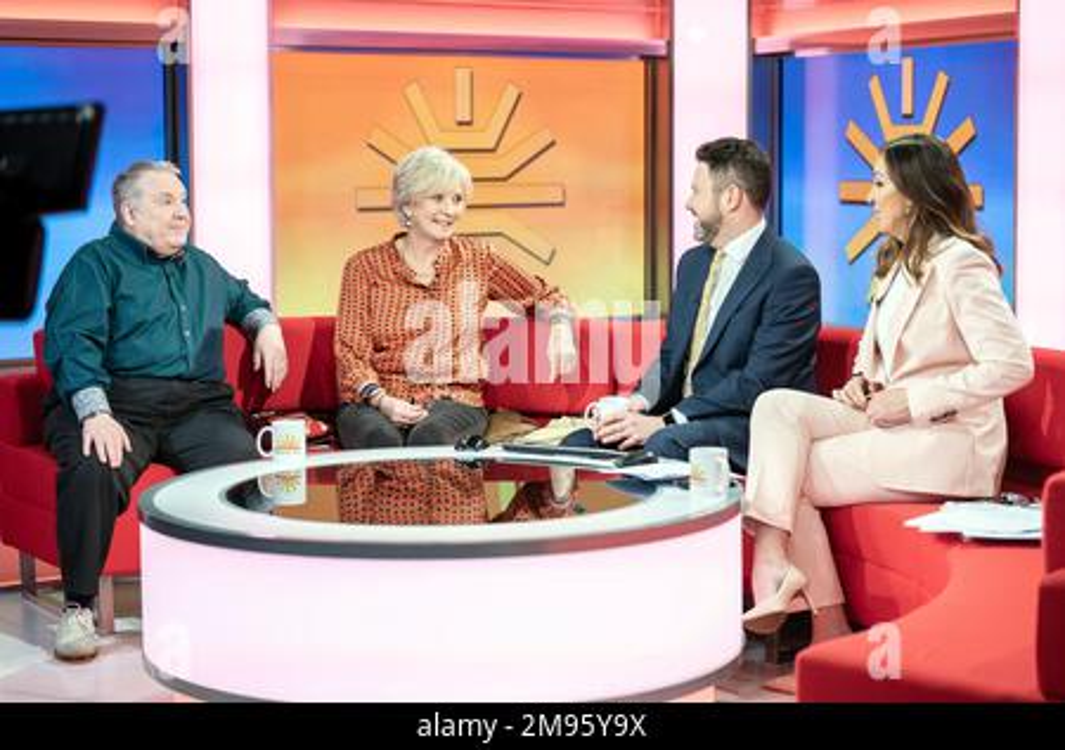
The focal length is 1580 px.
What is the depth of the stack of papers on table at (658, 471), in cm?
344.9
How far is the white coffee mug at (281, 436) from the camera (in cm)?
371.9
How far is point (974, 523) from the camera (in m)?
3.518
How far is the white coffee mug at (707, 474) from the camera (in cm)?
311.9
